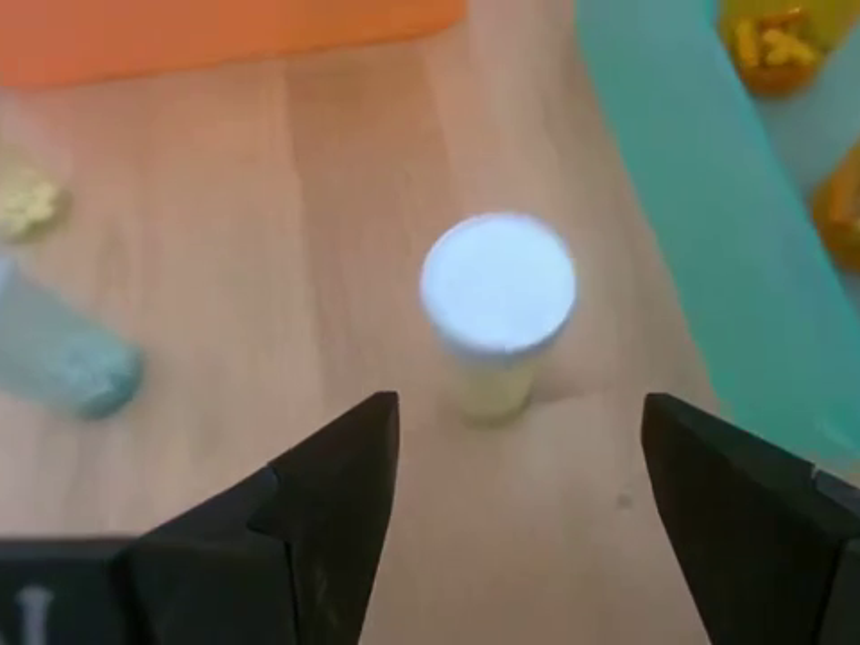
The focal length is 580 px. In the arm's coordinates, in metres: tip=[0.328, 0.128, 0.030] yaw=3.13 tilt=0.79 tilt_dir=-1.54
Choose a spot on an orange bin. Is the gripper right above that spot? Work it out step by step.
Orange bin: pixel (36, 42)
Where the gripper would land: (524, 465)
Error right in the image: about -0.146 m
Error up in the image: about 0.124 m
Image right, in the arm's axes = (cos(yaw), sin(yaw)) = (cos(3.13), sin(3.13)) = (-1.000, 0.012)
Image up, in the arm's axes = (-sin(yaw), cos(yaw)) = (-0.012, -1.000)
Move = error right * image right + error up * image up = -0.146 * (-1.000, 0.012) + 0.124 * (-0.012, -1.000) = (0.145, -0.126) m
Goal = tip + move = (0.328, 0.128) + (0.145, -0.126) = (0.473, 0.002) m
Distance to move = sqrt(0.145^2 + (-0.126)^2) = 0.192 m
Lined up (within 0.02 m)? 0.192 >= 0.02, so no
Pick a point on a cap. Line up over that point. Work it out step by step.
Cap: pixel (498, 275)
Where the gripper would land: (524, 465)
Error right in the image: about -0.005 m
Error up in the image: about 0.020 m
Image right, in the arm's axes = (cos(yaw), sin(yaw)) = (cos(3.13), sin(3.13)) = (-1.000, 0.012)
Image up, in the arm's axes = (-sin(yaw), cos(yaw)) = (-0.012, -1.000)
Move = error right * image right + error up * image up = -0.005 * (-1.000, 0.012) + 0.020 * (-0.012, -1.000) = (0.005, -0.020) m
Goal = tip + move = (0.328, 0.128) + (0.005, -0.020) = (0.333, 0.108) m
Distance to move = sqrt(0.005^2 + (-0.020)^2) = 0.021 m
Lined up already (within 0.02 m)? 0.021 >= 0.02, so no
